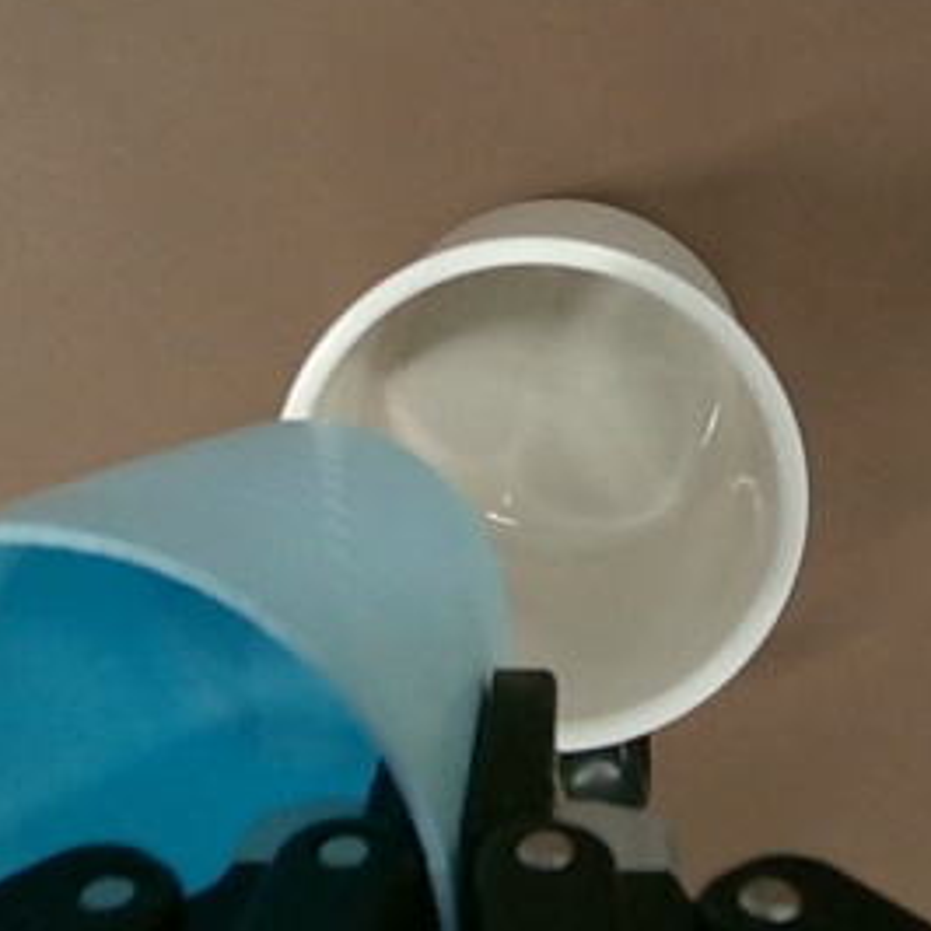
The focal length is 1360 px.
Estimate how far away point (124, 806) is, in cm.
17.6
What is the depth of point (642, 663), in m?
0.257
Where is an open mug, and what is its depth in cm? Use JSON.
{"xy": [572, 467], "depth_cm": 31.7}
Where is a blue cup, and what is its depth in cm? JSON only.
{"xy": [78, 736], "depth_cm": 17.5}
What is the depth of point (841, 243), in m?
0.310
